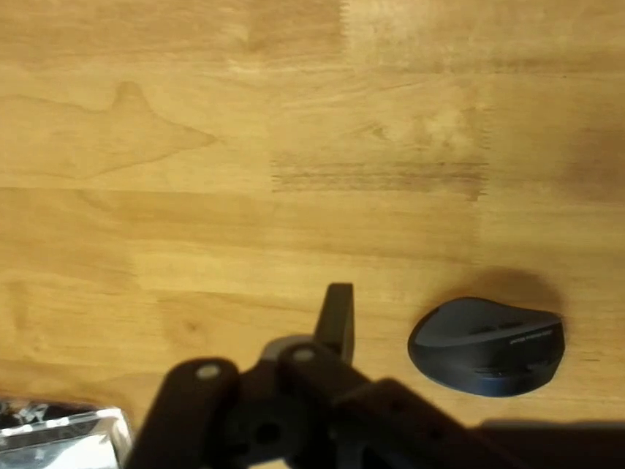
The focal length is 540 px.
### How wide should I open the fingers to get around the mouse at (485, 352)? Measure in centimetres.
Something like 6.4 centimetres.

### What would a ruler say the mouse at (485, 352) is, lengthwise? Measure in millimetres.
Maybe 101 millimetres.

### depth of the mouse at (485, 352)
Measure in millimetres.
Roughly 341 millimetres.

